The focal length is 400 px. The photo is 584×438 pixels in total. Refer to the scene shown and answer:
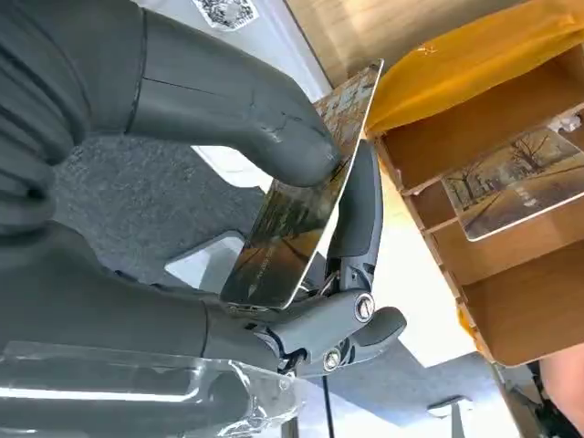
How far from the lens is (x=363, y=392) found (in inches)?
105.88

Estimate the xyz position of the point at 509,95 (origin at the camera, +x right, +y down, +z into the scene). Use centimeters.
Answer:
(11.4, -6.5, 19.8)

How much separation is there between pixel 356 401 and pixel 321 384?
1.744 feet

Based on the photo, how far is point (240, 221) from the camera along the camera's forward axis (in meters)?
1.359

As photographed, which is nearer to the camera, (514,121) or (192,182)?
(514,121)

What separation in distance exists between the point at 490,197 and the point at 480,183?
0.013 m

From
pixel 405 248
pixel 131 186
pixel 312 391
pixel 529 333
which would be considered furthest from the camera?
pixel 312 391

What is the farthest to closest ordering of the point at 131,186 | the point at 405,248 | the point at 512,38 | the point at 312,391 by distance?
the point at 312,391 → the point at 131,186 → the point at 405,248 → the point at 512,38

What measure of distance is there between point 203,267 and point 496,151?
1364 millimetres

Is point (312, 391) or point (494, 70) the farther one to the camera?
point (312, 391)

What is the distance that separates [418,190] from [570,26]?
0.096m

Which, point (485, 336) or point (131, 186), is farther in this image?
point (131, 186)

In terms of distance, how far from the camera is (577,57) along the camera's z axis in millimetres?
168

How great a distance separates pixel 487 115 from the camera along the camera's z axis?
0.198 meters

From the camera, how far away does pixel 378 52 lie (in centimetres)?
22.9

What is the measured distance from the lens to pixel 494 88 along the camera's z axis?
207 mm

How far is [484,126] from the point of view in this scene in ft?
0.640

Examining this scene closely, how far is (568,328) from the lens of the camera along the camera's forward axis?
223mm

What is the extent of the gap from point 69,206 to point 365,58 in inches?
49.53

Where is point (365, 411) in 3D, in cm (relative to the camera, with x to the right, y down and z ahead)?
(56.9, 149.1, 298.8)

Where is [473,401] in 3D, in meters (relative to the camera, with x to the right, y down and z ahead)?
(1.496, 1.514, 3.121)

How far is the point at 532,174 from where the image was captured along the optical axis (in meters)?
0.156

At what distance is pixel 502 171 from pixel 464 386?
319.0 centimetres
